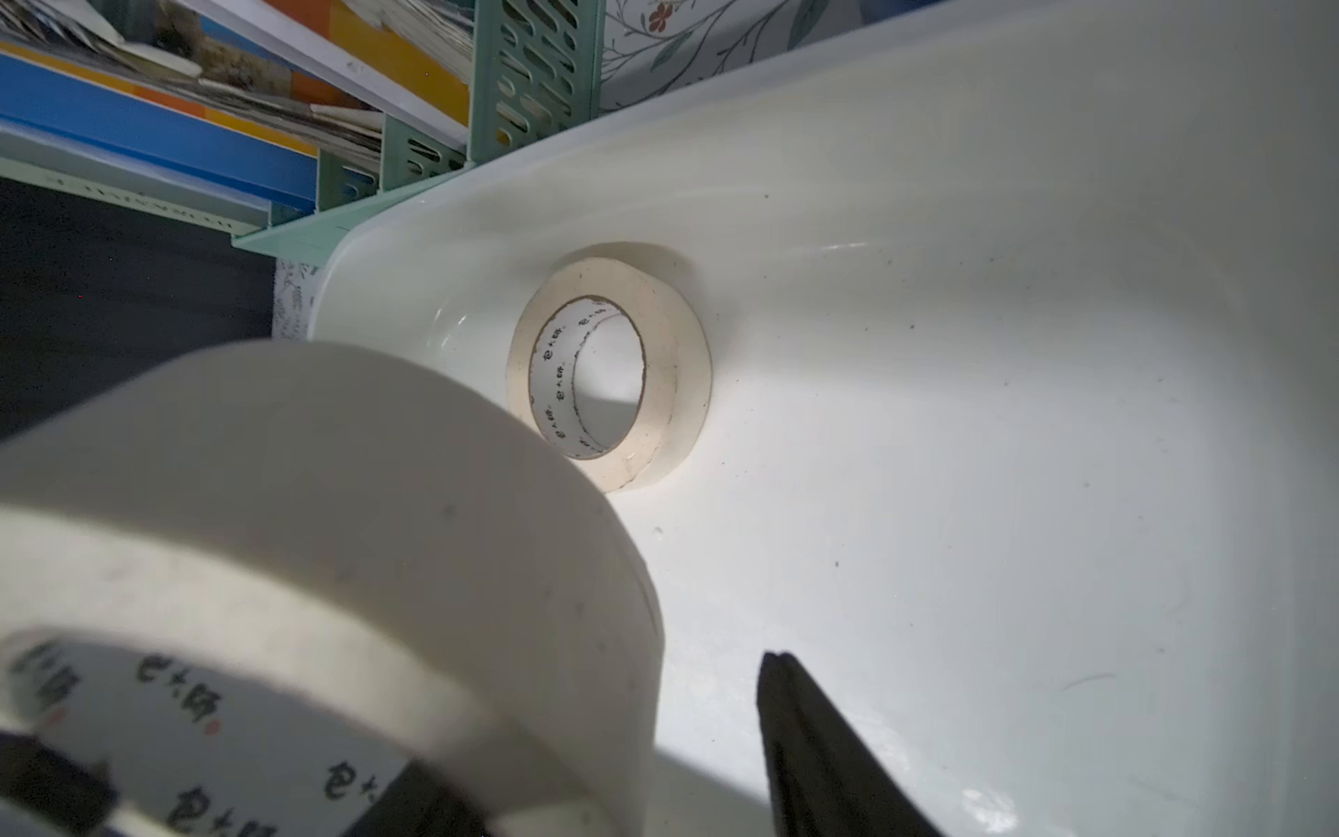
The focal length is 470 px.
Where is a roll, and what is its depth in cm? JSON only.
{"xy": [597, 289], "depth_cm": 25.5}
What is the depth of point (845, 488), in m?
0.211
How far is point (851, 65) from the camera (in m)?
0.134
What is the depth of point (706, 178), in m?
0.195
